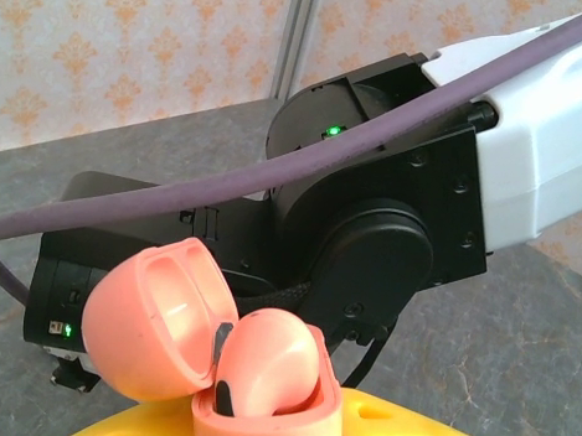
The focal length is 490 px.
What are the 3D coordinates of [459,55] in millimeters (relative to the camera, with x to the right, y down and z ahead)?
(58, -56, 173)

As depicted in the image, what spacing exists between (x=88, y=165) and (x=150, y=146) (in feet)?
0.328

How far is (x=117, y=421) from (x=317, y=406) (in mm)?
30

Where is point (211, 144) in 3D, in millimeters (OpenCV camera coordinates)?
(-117, -108, 713)

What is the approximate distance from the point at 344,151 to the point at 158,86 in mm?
677

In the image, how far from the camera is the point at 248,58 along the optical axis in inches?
33.98

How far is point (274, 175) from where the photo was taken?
12.2 centimetres

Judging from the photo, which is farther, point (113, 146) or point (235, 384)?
point (113, 146)

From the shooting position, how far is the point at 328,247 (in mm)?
144

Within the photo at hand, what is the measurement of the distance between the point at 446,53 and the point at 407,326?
37.1cm

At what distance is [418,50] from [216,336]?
78.7cm

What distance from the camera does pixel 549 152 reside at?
0.482 ft

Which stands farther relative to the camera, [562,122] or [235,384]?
[562,122]

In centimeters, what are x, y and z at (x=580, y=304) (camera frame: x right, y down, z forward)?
(35.6, 10.7, 61.4)

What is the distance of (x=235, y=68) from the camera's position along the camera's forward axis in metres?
0.849

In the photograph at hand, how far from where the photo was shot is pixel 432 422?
0.072 m

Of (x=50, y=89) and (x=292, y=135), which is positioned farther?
(x=50, y=89)

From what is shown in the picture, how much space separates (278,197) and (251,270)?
0.027 meters

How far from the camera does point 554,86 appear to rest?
145mm

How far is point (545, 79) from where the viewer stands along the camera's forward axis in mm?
145

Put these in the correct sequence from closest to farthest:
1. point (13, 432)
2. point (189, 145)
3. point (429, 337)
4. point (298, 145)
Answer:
point (298, 145)
point (13, 432)
point (429, 337)
point (189, 145)

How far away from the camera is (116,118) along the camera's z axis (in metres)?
0.710

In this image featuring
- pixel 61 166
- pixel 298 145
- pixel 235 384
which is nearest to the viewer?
pixel 235 384
